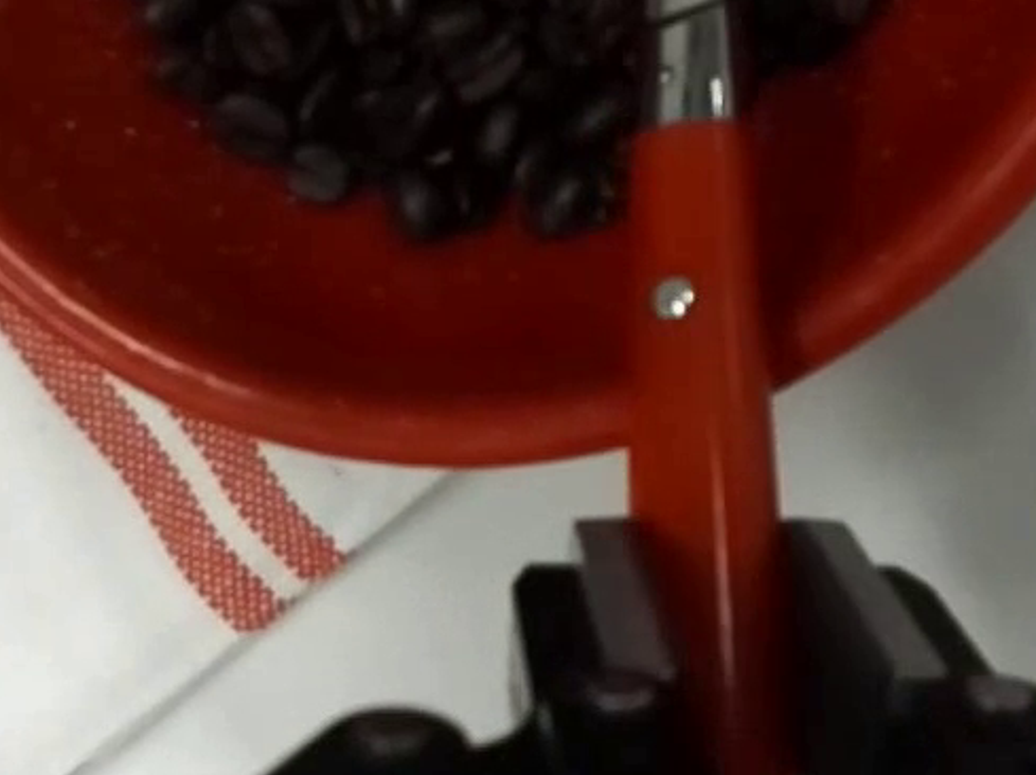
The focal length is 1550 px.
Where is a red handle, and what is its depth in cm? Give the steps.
Location: (698, 437)
Edges: (629, 496), (773, 488)
Size in pixels = sqrt((773 - 629)**2 + (496 - 488)**2) = 144 px
Actual size ~ 1.5 cm
Depth = focal length * actual size / size in pixels = 1550 * 1.5 / 144 = 16.1 cm
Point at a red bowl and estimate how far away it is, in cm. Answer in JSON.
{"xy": [367, 346], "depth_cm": 20.8}
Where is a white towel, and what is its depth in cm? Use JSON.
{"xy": [1, 543], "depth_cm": 27.8}
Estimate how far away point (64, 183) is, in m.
0.211
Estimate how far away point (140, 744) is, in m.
0.296
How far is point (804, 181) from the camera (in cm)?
20.0
